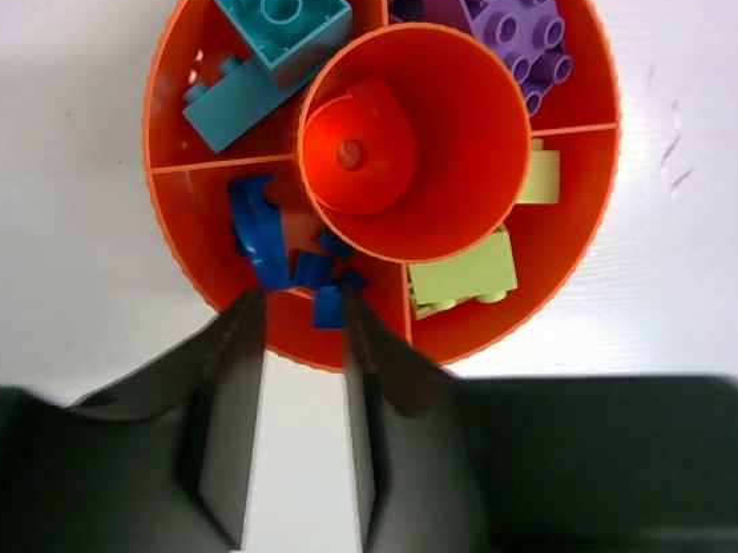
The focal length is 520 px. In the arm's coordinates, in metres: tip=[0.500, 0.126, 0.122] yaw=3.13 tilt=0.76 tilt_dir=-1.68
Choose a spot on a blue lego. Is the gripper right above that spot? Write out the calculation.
Blue lego: pixel (257, 218)
Spot straight below the gripper: (293, 260)
Offset right in the picture ≈ -0.014 m
Offset up in the picture ≈ 0.019 m
Picture right, in the arm's axes = (cos(yaw), sin(yaw)) = (cos(3.13), sin(3.13)) = (-1.000, 0.012)
Picture up, in the arm's axes = (-sin(yaw), cos(yaw)) = (-0.012, -1.000)
Move = offset right · picture right + offset up · picture up = -0.014 · (-1.000, 0.012) + 0.019 · (-0.012, -1.000) = (0.014, -0.019) m
Target = tip + move = (0.500, 0.126) + (0.014, -0.019) = (0.514, 0.107) m
Distance to move = √(0.014² + (-0.019)²) = 0.024 m
Lined up (within 0.02 m)? 0.024 ≥ 0.02, so no
